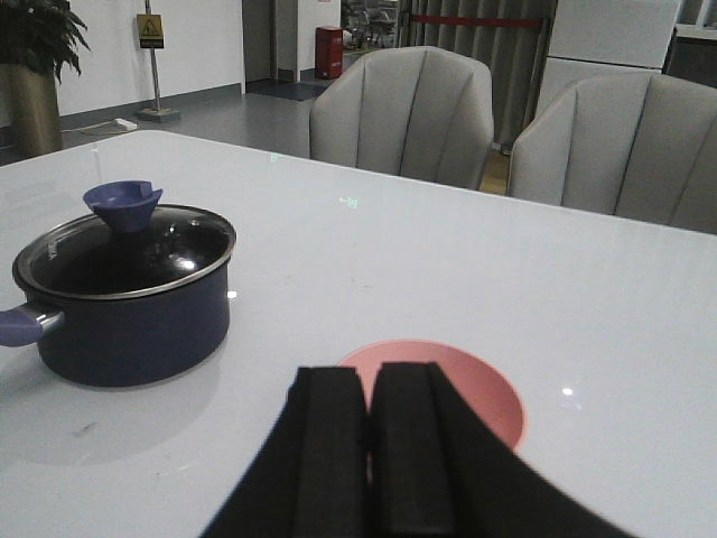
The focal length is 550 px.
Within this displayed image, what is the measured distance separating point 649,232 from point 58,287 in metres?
0.766

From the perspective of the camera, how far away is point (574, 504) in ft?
0.232

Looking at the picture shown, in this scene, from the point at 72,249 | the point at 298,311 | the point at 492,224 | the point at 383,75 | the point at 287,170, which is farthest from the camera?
the point at 383,75

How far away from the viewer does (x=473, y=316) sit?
22.67 inches

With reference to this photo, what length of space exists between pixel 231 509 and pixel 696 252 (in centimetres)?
83.6

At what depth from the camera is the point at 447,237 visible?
29.73 inches

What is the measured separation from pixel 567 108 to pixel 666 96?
198mm

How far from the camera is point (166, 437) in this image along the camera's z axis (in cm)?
40.2

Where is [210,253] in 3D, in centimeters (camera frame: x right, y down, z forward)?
(-12.5, -0.2, 47.4)

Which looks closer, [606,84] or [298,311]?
[298,311]

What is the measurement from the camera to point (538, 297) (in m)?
0.620

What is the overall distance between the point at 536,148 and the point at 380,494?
123.9cm

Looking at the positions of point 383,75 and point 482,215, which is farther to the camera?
point 383,75

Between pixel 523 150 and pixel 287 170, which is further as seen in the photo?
pixel 523 150

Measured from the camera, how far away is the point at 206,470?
14.84 inches

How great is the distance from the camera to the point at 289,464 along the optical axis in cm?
8.2

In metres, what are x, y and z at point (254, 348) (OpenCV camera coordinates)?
(-0.092, 0.084, 0.504)

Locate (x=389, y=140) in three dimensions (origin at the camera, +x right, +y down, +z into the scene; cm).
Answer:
(9.1, -30.8, 147.3)

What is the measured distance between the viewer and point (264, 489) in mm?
76

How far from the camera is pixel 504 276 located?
0.663 m

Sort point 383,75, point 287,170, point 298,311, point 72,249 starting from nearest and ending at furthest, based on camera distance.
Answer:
point 72,249, point 298,311, point 287,170, point 383,75

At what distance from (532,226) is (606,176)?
554 millimetres

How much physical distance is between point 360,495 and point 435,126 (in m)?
1.387
